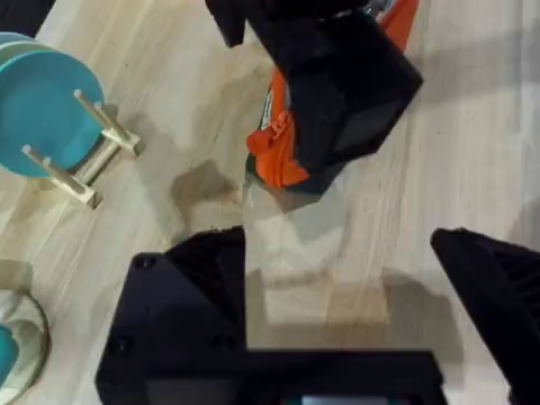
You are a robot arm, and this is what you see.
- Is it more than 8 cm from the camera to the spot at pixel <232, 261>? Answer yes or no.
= Yes
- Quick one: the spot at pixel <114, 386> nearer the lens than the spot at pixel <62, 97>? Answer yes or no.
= Yes
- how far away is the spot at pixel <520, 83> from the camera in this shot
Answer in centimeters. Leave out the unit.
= 40.0
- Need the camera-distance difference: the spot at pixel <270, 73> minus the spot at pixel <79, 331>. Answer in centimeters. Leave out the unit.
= 9.0
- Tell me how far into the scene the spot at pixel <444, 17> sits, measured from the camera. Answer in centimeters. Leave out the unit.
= 44.0
